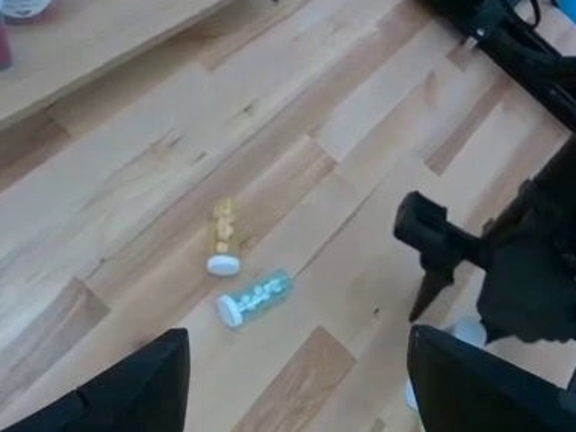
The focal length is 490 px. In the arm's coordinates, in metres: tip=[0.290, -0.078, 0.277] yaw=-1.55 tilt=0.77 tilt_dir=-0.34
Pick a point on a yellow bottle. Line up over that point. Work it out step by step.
Yellow bottle: pixel (224, 239)
Spot straight below the gripper: (146, 421)
Offset right in the image ≈ 0.055 m
Offset up in the image ≈ 0.152 m
Image right, in the arm's axes = (cos(yaw), sin(yaw)) = (cos(-1.55), sin(-1.55)) = (0.021, -1.000)
Image up, in the arm's axes = (-sin(yaw), cos(yaw)) = (1.000, 0.021)
Move = offset right × image right + offset up × image up = 0.055 × (0.021, -1.000) + 0.152 × (1.000, 0.021) = (0.153, -0.052) m
Target = tip + move = (0.290, -0.078) + (0.153, -0.052) = (0.443, -0.130) m
Length of the move = √(0.153² + (-0.052)²) = 0.162 m
Already lined up (within 0.02 m)? 0.162 ≥ 0.02, so no
